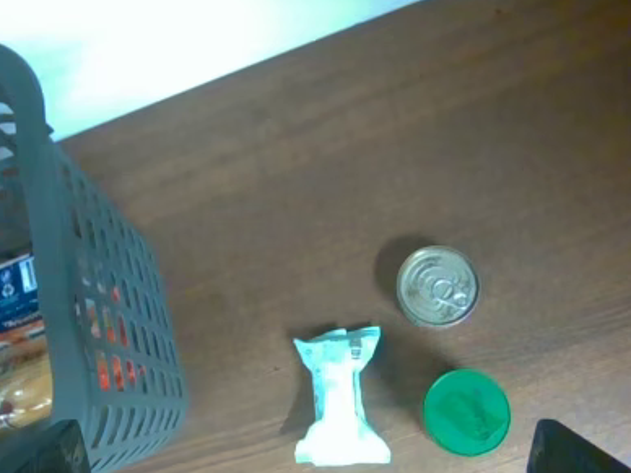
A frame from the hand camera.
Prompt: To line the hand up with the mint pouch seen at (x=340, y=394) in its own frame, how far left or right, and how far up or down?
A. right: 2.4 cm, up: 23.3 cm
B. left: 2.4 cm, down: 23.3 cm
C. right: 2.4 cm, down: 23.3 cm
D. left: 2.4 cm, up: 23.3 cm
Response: C

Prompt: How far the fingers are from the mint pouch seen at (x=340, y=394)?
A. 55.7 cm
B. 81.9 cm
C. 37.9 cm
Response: C

